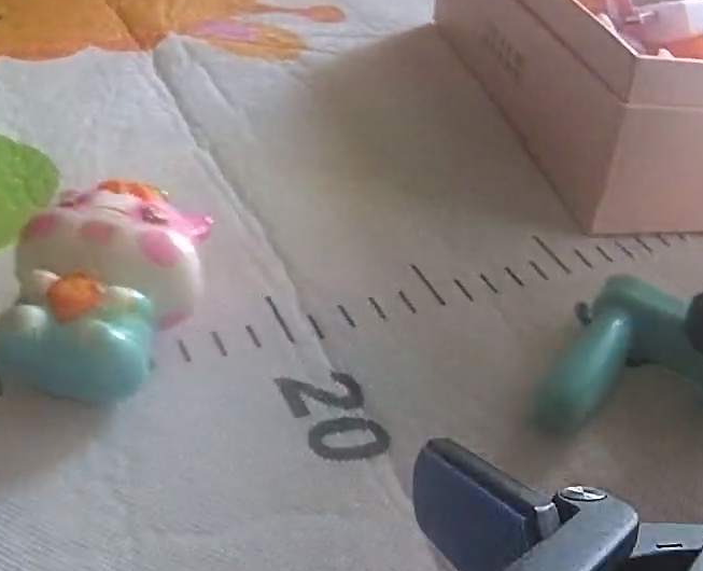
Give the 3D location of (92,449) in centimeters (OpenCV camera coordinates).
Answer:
(-6.0, 3.9, 18.0)

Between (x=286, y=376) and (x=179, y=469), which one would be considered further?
(x=286, y=376)

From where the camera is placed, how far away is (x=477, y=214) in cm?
28.3

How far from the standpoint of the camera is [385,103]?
1.121ft

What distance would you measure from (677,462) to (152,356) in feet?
0.481

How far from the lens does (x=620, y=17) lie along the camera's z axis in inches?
14.60

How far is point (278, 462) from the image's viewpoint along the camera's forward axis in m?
0.188

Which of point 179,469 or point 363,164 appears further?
point 363,164

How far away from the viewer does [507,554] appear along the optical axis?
0.110 meters

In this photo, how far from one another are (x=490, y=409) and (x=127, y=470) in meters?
0.095

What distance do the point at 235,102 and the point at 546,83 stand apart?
0.128 m

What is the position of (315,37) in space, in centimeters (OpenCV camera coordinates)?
(-1.5, -12.3, 38.9)

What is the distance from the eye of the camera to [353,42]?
0.391m

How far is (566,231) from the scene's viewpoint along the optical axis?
0.281 metres

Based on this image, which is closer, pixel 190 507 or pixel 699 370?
pixel 190 507

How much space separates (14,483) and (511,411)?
128 millimetres

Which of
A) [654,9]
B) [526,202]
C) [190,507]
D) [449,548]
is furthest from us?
[654,9]

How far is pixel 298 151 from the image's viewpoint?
0.303 metres

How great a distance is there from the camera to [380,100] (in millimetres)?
344

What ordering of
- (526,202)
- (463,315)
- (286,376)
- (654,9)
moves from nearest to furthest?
(286,376) → (463,315) → (526,202) → (654,9)

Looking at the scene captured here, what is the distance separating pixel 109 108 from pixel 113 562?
211 mm

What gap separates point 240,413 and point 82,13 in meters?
0.287

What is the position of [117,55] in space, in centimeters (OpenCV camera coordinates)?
(-10.5, -10.7, 35.0)
